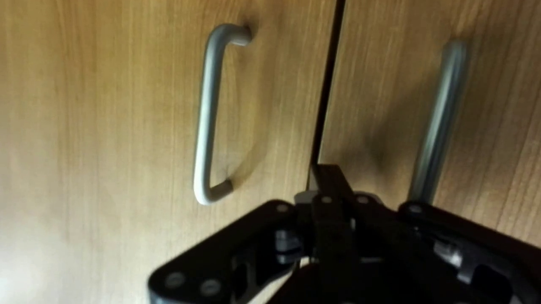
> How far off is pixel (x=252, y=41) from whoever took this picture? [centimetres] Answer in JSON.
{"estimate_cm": 18.3}
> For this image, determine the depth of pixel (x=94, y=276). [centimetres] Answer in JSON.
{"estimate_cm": 27.1}
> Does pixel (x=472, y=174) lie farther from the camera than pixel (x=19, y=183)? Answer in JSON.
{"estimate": false}
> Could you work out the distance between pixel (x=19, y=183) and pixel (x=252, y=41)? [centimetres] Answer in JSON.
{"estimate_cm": 26.3}
